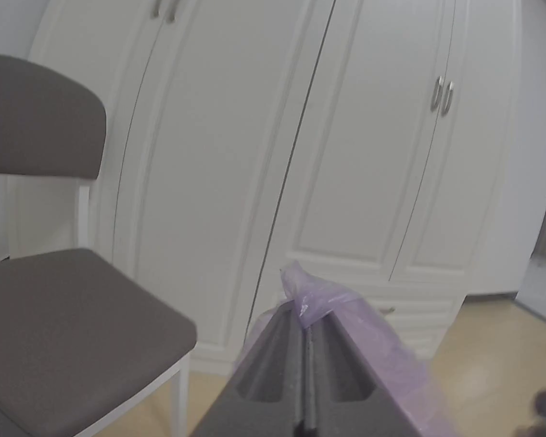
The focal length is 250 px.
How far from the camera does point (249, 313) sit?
2.319ft

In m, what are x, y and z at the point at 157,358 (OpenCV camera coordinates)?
(-0.165, 0.202, 0.324)

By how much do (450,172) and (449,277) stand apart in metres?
0.386

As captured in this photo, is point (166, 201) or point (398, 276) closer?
point (166, 201)

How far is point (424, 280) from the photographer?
752 millimetres

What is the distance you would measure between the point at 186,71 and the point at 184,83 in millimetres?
28

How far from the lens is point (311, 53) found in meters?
0.522

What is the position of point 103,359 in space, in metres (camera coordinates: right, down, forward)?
(-0.225, 0.191, 0.281)

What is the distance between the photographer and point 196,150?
22.32 inches

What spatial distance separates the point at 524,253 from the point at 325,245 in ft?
7.605

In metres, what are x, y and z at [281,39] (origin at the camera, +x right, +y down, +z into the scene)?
(0.011, -0.427, 0.506)

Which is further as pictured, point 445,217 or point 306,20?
point 445,217

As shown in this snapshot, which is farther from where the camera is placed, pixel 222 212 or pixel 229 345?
pixel 229 345

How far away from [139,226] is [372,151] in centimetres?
63.4

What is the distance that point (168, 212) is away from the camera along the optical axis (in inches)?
23.71

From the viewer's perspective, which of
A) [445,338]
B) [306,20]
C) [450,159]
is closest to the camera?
[306,20]

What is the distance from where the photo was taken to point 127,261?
0.630 meters

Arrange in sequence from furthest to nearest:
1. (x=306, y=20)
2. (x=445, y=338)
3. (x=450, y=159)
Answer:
1. (x=445, y=338)
2. (x=450, y=159)
3. (x=306, y=20)

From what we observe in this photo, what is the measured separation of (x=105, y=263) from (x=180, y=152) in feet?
0.987

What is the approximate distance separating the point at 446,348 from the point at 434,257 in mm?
754

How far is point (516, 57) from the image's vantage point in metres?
0.550

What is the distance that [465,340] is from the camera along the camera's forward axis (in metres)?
1.141

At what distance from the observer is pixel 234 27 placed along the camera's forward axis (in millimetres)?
488
